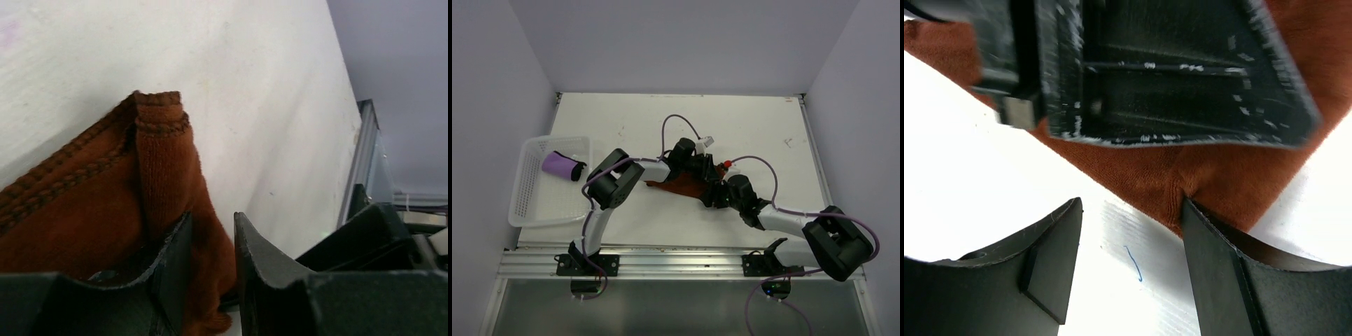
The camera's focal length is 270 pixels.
lateral gap to the cloth @ (84, 210):
53 millimeters left
